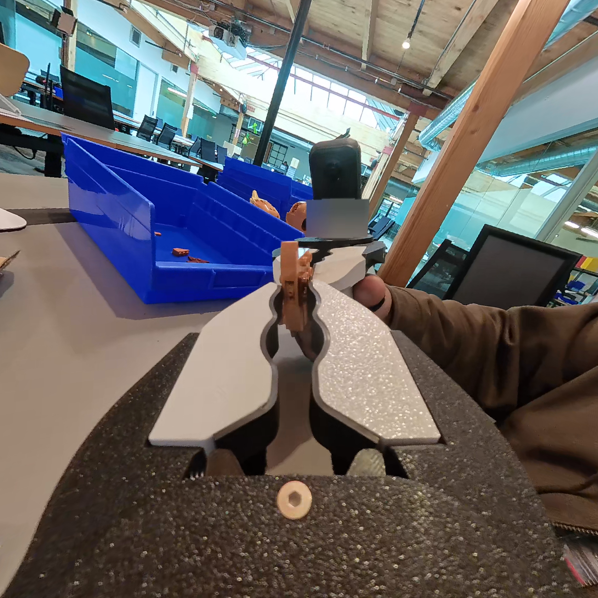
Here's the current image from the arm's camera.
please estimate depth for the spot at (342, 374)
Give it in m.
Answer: 0.079 meters
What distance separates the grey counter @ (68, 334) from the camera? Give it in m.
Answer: 0.215 meters
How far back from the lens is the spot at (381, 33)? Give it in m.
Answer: 4.436 meters
